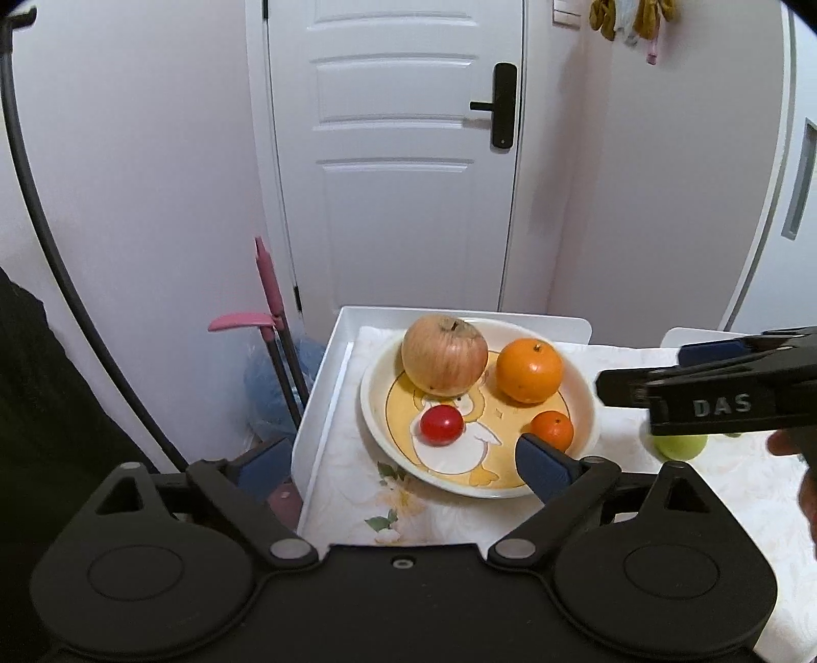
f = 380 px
Q: What would you say the width of the red cherry tomato at pixel (440, 424) is, in centimetres?
A: 3.4cm
